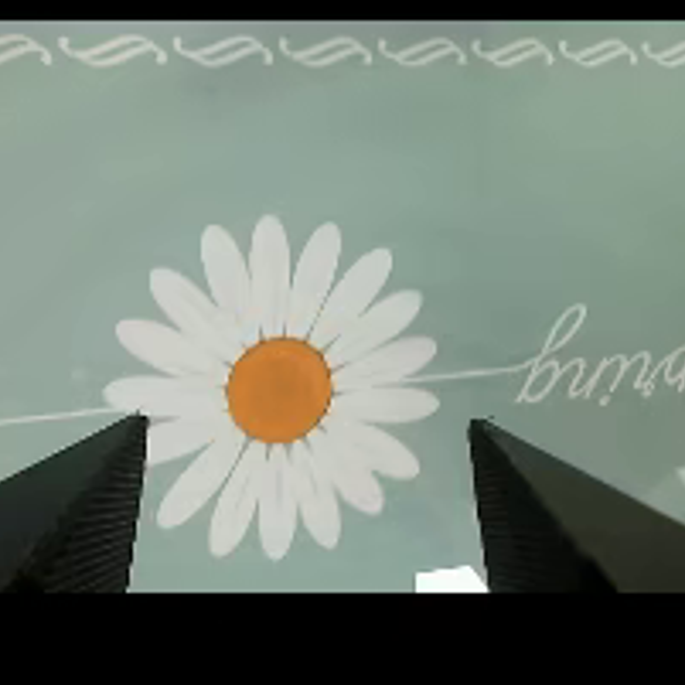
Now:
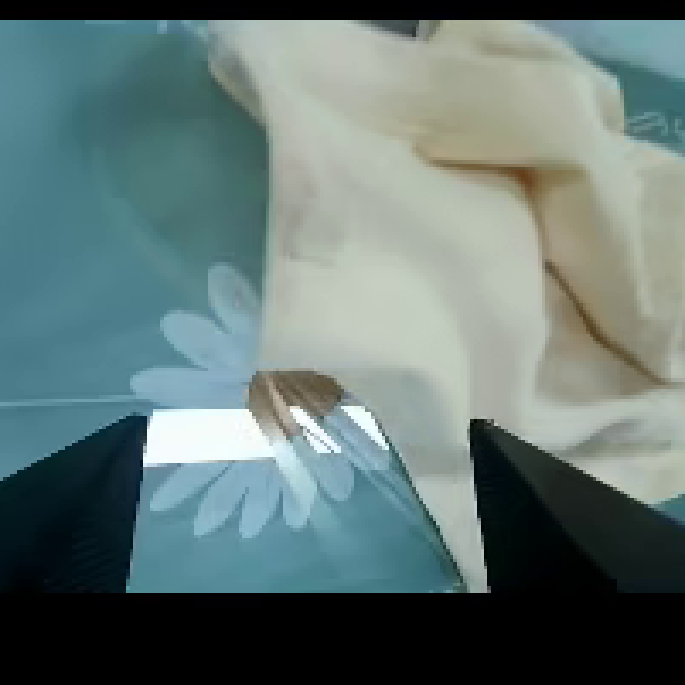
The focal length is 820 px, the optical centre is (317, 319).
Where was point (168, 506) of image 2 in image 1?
[174, 520]
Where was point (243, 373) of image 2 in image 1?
[217, 376]
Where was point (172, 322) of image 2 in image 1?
[131, 331]
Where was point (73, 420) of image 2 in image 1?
[59, 436]
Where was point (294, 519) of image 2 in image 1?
[321, 533]
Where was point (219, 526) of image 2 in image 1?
[236, 541]
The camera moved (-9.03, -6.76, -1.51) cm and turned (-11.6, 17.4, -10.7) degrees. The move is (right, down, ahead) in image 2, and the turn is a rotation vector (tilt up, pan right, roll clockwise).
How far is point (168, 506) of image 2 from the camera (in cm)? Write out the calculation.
In image 1: (174, 520)
Lens distortion: small
Without the rotation = (174, 520) rotated by (11.6, -17.4, 10.7) degrees = (-121, 305)
Shift in x = -121 - 168 = -289 px
Pixels from centre = -121 - 317 = -438 px
Depth = (focal length * move right - pixels from centre * move ahead) / shift = (820 * (-9.03) - (-438) * (-1.51)) / (-289) = (-7404.6 - 661.38) / (-289) = -8065.98 / (-289) = 27.9 cm
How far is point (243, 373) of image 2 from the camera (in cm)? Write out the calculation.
In image 1: (217, 376)
Lens distortion: small
Without the rotation = (217, 376) rotated by (11.6, -17.4, 10.7) degrees = (-49, 160)
Shift in x = -49 - 243 = -292 px
Pixels from centre = -49 - 317 = -366 px
Depth = (focal length * move right - pixels from centre * move ahead) / shift = (820 * (-9.03) - (-366) * (-1.51)) / (-292) = (-7404.6 - 552.66) / (-292) = -7957.26 / (-292) = 27.3 cm
